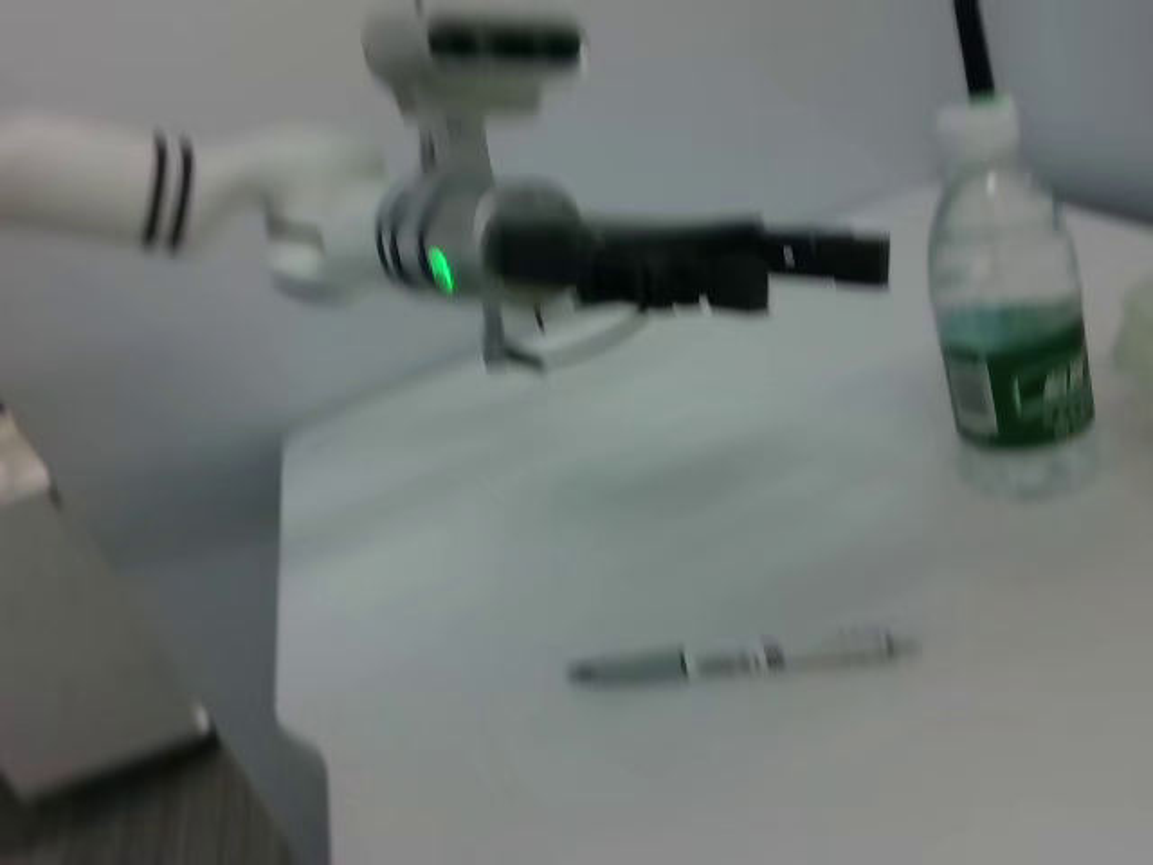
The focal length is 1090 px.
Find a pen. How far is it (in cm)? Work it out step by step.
Location: (858, 647)
Edge pixels: (569, 676), (910, 642)
Span in the image = sqrt((910 - 569)^2 + (676 - 642)^2) = 343 px
Real span ≈ 14.4 cm
Depth = focal length * real span / span in the image = 1090 * 14.4 / 343 = 45.8 cm
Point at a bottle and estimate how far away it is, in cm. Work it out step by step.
Location: (1002, 260)
Edge pixels: (972, 102), (1042, 496)
Span in the image = sqrt((1042 - 972)^2 + (496 - 102)^2) = 400 px
Real span ≈ 17.5 cm
Depth = focal length * real span / span in the image = 1090 * 17.5 / 400 = 47.7 cm
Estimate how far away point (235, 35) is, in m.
0.758
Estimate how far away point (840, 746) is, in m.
0.400
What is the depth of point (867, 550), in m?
0.499
